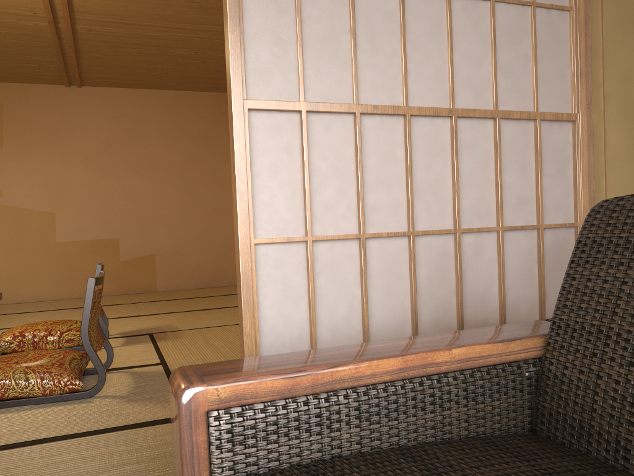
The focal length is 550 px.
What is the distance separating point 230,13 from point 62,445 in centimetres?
159

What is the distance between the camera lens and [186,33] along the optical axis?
4902mm

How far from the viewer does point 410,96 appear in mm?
3013

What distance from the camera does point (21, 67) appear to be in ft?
18.6

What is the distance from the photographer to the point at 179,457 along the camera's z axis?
739 mm

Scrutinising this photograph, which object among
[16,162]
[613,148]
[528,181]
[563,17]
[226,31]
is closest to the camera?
[226,31]

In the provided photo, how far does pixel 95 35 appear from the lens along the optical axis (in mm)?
4864

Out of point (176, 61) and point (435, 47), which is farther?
point (176, 61)

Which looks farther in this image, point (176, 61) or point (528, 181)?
point (176, 61)

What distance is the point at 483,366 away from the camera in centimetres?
92

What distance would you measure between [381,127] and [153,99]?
4.83 m

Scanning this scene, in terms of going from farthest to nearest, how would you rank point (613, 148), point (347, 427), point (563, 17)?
point (563, 17) > point (613, 148) > point (347, 427)

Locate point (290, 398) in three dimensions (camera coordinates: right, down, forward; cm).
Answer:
(-4, 21, 79)

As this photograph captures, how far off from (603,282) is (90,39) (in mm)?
5184

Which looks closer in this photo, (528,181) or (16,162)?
(528,181)

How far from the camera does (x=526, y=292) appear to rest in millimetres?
3156

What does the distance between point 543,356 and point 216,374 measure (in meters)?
0.54

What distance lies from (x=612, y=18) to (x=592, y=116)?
356 mm

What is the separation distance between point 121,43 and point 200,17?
0.99 meters

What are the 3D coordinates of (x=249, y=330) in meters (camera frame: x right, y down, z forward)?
(-0.14, 0.18, 1.18)

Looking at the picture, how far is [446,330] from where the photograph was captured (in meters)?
2.66

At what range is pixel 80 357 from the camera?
9.03 ft

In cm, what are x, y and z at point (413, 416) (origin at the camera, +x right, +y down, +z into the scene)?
(15, 26, 85)
